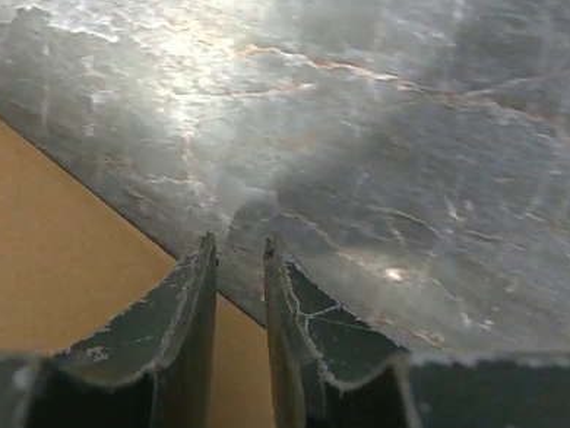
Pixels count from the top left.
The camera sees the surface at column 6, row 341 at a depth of 129 millimeters.
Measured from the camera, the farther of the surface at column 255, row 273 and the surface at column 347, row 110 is the surface at column 255, row 273.
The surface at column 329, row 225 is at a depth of 148 millimeters.
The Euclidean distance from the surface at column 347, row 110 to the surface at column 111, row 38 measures 62 millimeters.
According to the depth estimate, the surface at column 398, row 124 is 130 millimeters from the camera.
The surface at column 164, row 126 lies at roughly 148 millimeters from the camera.
